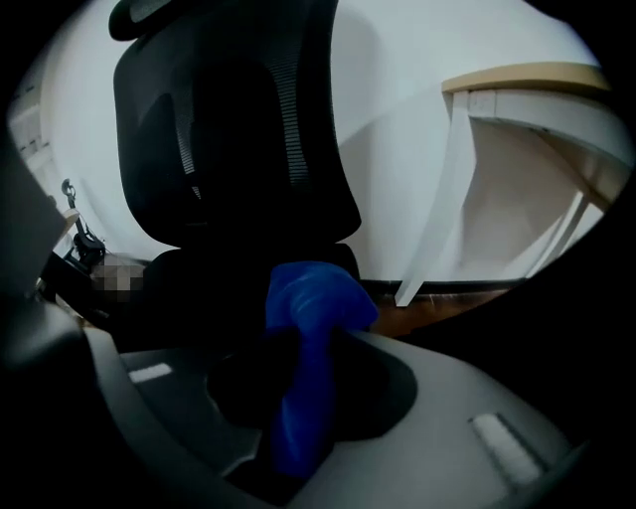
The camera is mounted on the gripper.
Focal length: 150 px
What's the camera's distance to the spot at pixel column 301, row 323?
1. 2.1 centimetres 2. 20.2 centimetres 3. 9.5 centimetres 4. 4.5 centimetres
3
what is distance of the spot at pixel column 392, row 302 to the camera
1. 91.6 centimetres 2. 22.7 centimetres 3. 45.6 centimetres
3
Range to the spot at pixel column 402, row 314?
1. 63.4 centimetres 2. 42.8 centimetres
2
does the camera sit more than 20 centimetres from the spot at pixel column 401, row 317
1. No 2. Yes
2
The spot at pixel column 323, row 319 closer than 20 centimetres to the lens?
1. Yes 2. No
1
